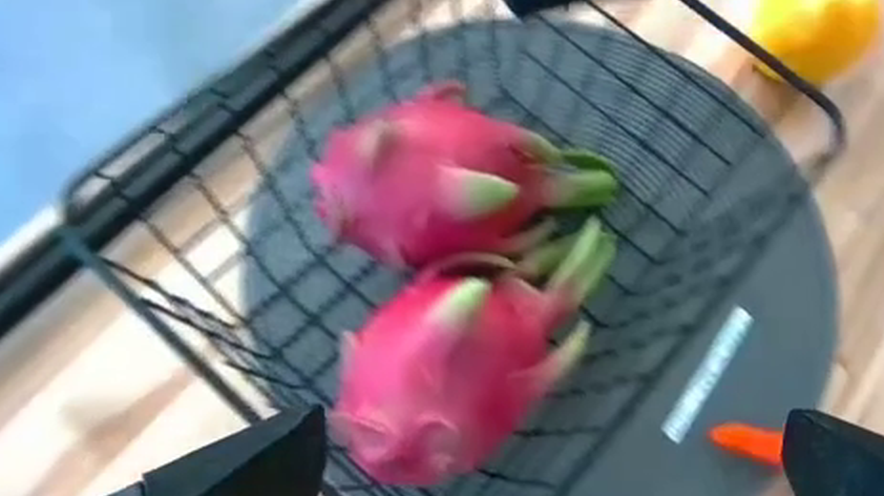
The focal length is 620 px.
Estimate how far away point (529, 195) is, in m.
0.343
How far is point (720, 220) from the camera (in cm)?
41.2
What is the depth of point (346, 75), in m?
0.418
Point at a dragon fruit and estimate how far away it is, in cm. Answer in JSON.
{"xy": [438, 180], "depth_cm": 30.4}
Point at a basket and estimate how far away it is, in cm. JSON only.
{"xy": [226, 266], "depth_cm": 36.8}
